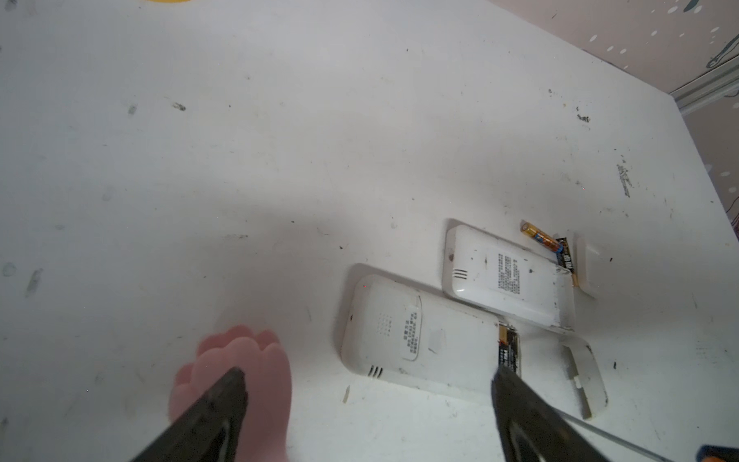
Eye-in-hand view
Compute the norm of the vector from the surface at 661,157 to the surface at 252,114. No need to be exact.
about 23 in
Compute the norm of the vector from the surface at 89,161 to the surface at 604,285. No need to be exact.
about 17 in
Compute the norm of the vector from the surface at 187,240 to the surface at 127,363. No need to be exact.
about 2 in
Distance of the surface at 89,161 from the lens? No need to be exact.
about 6 in
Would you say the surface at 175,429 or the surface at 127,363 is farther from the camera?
the surface at 127,363
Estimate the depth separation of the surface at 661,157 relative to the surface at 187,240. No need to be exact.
about 11 in
